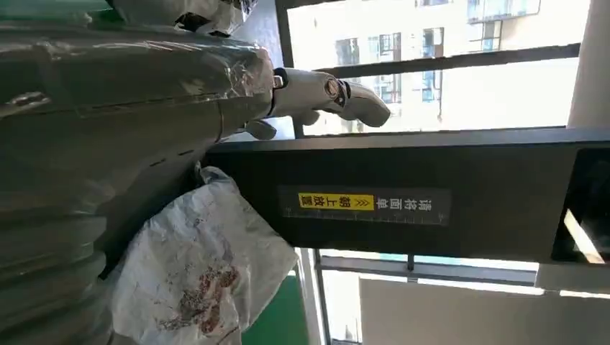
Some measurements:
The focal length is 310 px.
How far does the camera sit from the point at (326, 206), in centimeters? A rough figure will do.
Roughly 39 cm.

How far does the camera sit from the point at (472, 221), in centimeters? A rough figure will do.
Estimated at 34 cm.

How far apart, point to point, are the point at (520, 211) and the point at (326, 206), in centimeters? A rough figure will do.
21 cm or so.

